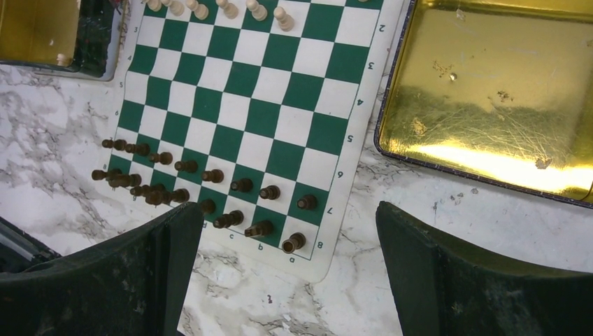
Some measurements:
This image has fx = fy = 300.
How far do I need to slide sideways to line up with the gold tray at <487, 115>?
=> right 16.9 cm
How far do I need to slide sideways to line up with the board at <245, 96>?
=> left 5.3 cm
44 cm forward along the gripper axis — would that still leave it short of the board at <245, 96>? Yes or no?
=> no
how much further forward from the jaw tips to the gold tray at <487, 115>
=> ~12.2 cm
